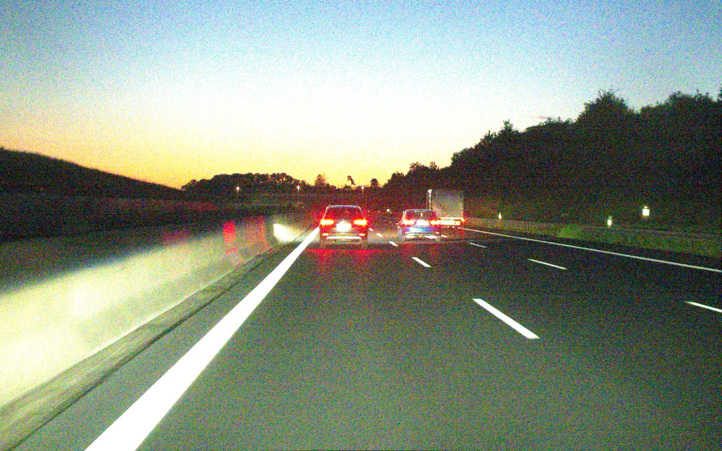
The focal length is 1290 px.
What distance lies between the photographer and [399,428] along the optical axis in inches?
353

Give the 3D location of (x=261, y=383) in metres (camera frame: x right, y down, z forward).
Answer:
(-0.85, 1.41, 11.23)

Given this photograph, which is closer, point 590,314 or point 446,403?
point 446,403

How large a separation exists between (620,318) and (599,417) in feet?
28.1

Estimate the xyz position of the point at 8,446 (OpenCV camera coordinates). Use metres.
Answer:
(-2.28, 1.46, 8.38)

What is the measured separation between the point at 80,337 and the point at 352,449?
4940mm

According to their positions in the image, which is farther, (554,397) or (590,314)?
(590,314)

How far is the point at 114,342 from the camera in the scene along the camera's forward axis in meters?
13.7

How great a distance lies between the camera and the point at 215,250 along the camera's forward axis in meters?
25.6

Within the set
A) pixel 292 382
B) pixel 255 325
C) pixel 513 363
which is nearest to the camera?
pixel 292 382

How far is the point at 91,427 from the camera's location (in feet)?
28.9

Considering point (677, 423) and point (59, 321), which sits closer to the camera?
point (677, 423)

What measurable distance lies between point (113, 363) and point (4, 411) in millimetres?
3267

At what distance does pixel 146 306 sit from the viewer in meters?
16.3

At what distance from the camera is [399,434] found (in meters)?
8.74

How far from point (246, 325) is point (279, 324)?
483 mm

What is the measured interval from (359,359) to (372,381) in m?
1.66

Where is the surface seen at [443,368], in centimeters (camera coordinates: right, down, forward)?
(82, 141, 1240)

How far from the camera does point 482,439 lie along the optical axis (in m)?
8.57

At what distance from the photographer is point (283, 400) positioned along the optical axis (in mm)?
10194

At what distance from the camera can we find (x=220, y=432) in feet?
29.0

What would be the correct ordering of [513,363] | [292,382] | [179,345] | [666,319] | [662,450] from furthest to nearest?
[666,319], [179,345], [513,363], [292,382], [662,450]

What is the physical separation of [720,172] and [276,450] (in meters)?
62.0
